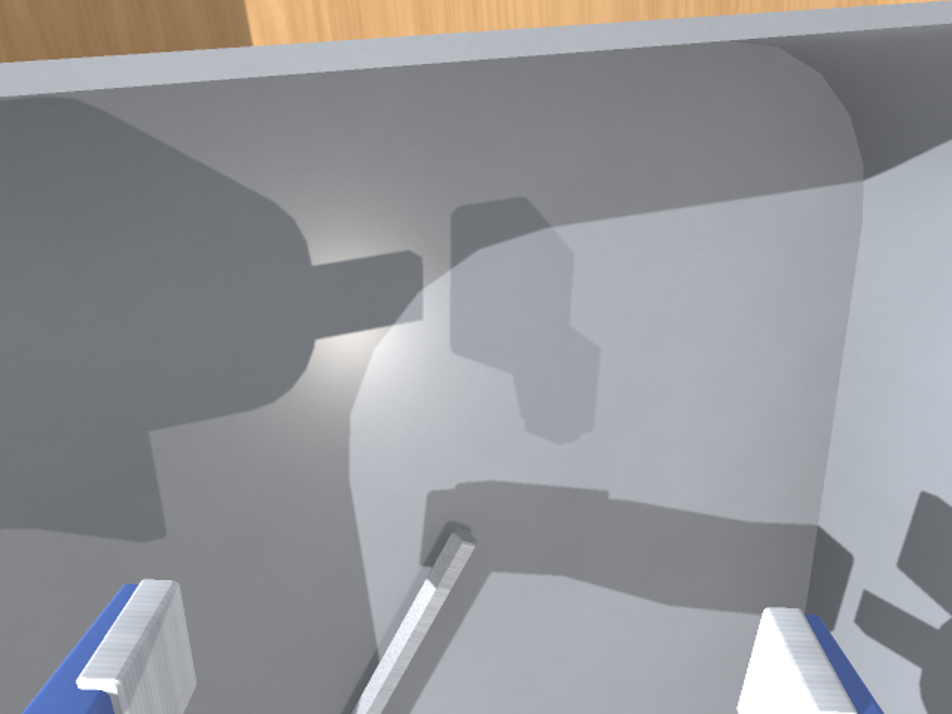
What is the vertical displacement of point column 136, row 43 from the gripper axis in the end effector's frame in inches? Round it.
up by 4

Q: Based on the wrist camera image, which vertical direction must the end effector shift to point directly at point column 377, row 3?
up

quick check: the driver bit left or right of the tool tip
left

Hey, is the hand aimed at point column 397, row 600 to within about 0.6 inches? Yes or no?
no

